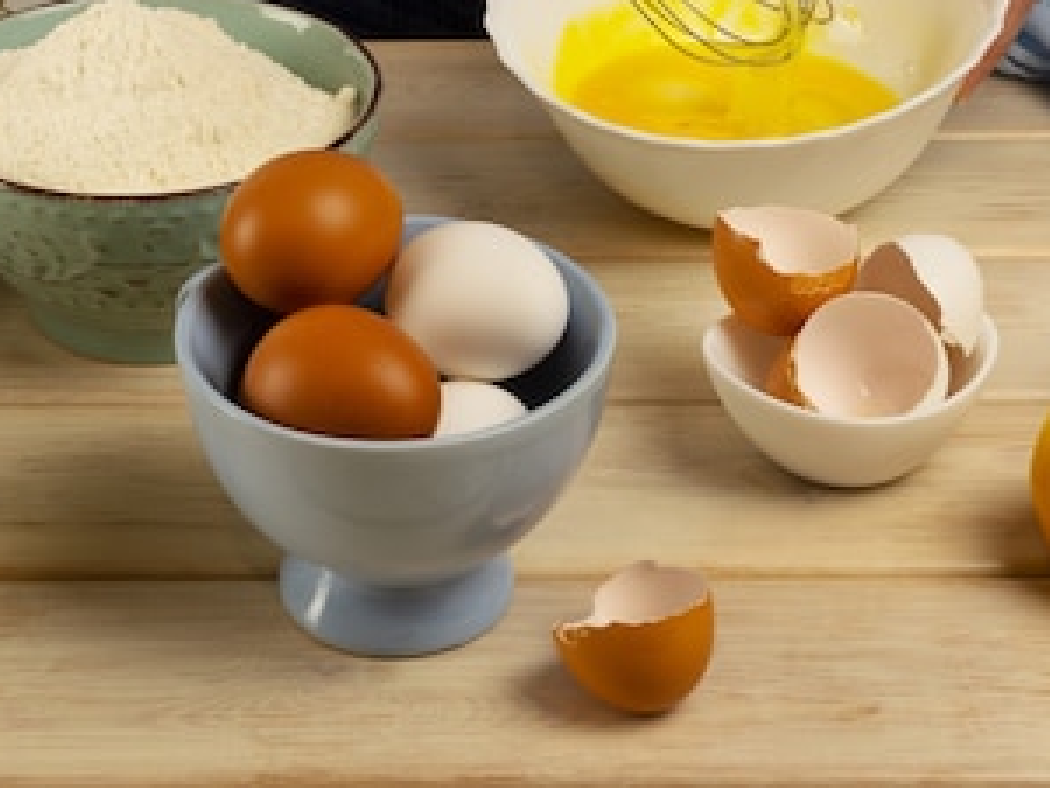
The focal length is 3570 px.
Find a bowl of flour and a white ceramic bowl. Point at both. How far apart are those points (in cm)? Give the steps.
Bowl of flour: pixel (124, 145), depth: about 110.7 cm
White ceramic bowl: pixel (862, 33), depth: about 128.1 cm
Offset across the image: about 24.4 cm
Depth offset = 128.1 - 110.7 = 17.4 cm
Distance = sqrt(offset across the image^2 + depth offset^2) = sqrt(24.4^2 + 17.4^2) = 30.0 cm
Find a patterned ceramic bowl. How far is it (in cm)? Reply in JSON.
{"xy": [117, 236], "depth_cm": 107.9}
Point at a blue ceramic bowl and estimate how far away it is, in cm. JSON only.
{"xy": [393, 495], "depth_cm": 94.2}
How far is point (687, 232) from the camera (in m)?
1.21
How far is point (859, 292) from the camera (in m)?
1.06
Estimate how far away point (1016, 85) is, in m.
1.33
